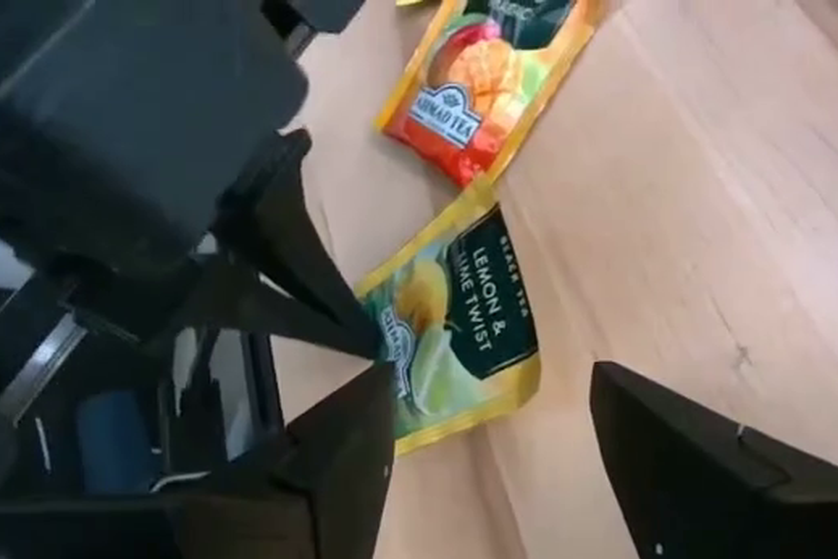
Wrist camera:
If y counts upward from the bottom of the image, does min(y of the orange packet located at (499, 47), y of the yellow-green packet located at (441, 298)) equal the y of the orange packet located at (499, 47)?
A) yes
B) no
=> B
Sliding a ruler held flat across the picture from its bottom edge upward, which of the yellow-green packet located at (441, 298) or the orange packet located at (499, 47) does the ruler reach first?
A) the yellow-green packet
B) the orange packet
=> A
